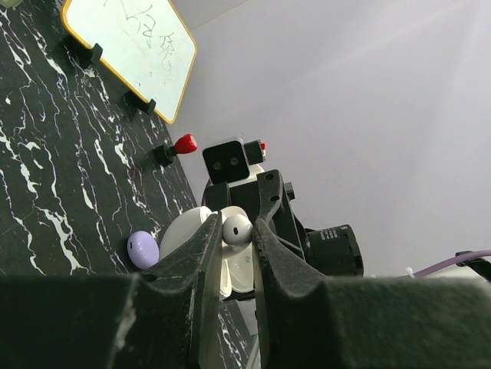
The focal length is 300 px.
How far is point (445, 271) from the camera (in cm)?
33.5
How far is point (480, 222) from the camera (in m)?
0.581
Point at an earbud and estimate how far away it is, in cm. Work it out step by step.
Position in the image: (238, 227)
Edges: (237, 214), (237, 245)
Apparent span = 245 - 214 = 31 px
Physical span ≈ 1.4 cm
Depth = focal length * physical span / apparent span = 300 * 1.4 / 31 = 13.5 cm
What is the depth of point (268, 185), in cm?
26.0
